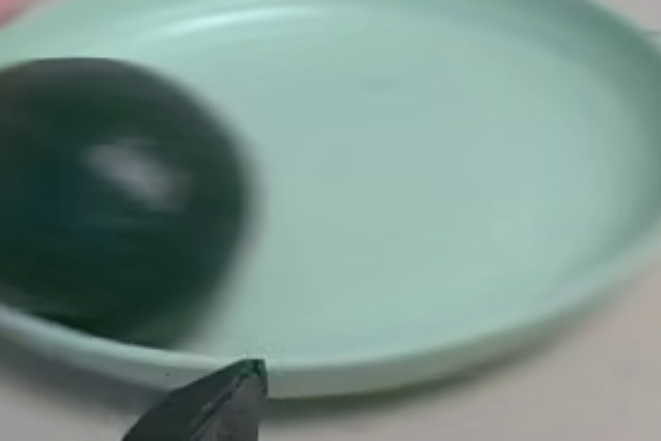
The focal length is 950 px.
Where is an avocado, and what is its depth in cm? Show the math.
Pixel: (80, 193)
Edge pixels: (35, 315), (138, 68)
Size in the image = √((138 - 35)² + (315 - 68)²) = 268 px
Real size ≈ 5.0 cm
Distance from the camera = focal length · real size / size in the image = 950 · 5.0 / 268 = 17.7 cm
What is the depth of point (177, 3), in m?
0.275
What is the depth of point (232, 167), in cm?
18.1
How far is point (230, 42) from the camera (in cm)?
27.7
